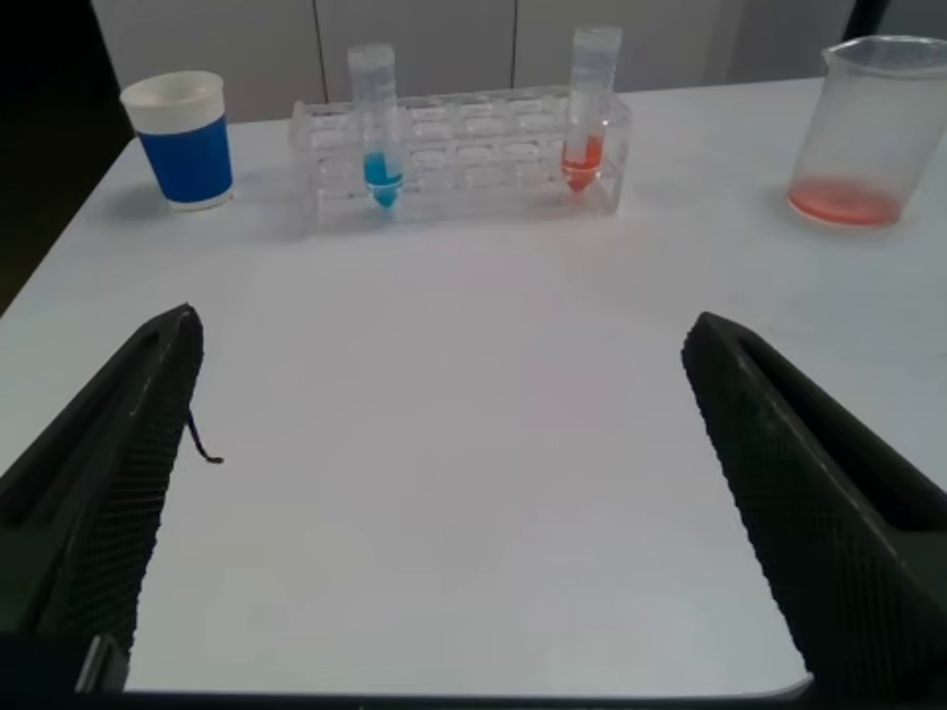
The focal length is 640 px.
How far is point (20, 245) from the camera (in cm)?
209.3
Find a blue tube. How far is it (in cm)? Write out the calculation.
Position in the image: (377, 144)
Edges: (369, 44), (387, 209)
Span in pixels = √((387 − 369)² + (209 − 44)²) = 166 px
True span ≈ 11.3 cm
Distance from the camera = focal length × true span ÷ span in pixels = 640 × 11.3 ÷ 166 = 43.6 cm
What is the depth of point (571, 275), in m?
0.418
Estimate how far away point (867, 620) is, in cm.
7.2
